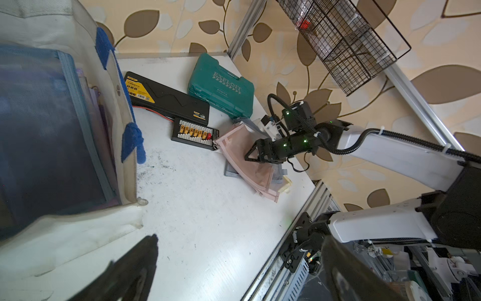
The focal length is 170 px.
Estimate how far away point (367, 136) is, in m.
0.343
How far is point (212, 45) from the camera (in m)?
0.730
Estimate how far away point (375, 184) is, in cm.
63.8
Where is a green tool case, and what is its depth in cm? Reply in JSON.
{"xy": [228, 91], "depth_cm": 60.1}
